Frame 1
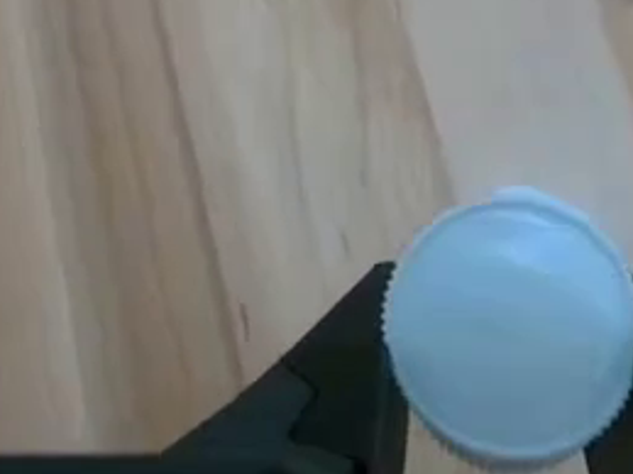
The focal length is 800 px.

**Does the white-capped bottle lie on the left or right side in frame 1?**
Right

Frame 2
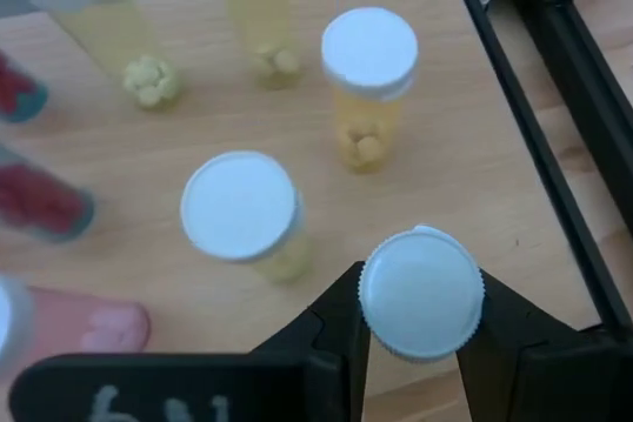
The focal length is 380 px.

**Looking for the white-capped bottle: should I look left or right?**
Right

